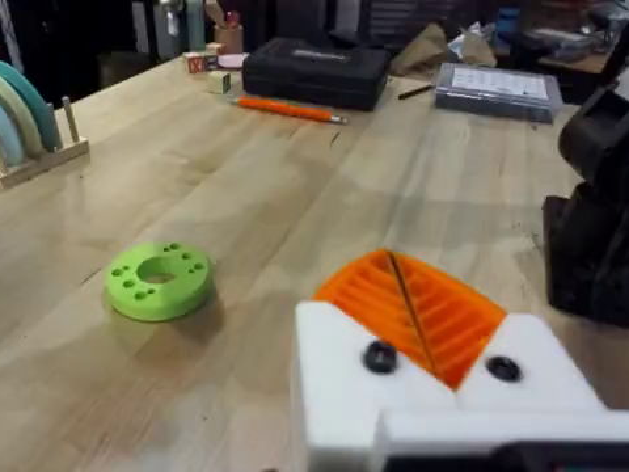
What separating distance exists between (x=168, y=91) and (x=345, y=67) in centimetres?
30.6

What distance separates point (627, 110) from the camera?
389 mm

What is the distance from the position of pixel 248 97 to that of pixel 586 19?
151.6cm

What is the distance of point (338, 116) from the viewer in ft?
2.514

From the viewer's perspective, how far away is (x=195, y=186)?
55.5cm

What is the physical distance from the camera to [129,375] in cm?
33.1

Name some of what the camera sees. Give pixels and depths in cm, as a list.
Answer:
- black case (311, 72): 77.1 cm

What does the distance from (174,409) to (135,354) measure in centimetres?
5.9

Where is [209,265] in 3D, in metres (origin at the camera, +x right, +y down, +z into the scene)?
(-0.092, 0.026, 0.409)

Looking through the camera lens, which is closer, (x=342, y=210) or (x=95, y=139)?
(x=342, y=210)

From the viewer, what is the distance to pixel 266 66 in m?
0.784

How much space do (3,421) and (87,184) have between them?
0.314 meters

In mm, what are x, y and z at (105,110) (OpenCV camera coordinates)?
(-328, -196, 727)

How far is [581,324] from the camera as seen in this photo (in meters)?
0.421

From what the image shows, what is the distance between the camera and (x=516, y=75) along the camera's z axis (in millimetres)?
905

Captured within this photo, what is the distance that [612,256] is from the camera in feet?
1.331

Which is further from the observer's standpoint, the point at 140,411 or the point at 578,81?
the point at 578,81

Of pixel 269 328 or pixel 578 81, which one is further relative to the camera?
pixel 578 81
